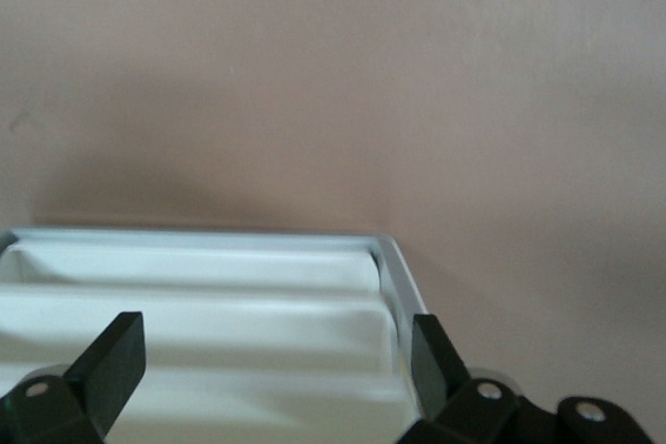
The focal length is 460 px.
1. left or right of the jaws: the point near (192, 327)
left
2. How far does the camera sit from the point near (192, 327) (cm)? Leave out the unit.
25.1
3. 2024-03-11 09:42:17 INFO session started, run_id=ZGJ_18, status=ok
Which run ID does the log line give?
The log line gives the run ID as ZGJ_18.
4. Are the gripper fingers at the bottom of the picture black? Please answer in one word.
Yes
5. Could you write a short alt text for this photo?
Two dark gripper fingers reach over a pale, ridged object with a grey rim, set against a plain beige-brown surface.
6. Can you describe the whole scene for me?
A pale, ridged object with a grey rim fills the lower left of the view, with a plain beige-brown surface around it. Two black gripper fingers come in from the bottom corners, and soft shadows fall across the surface.
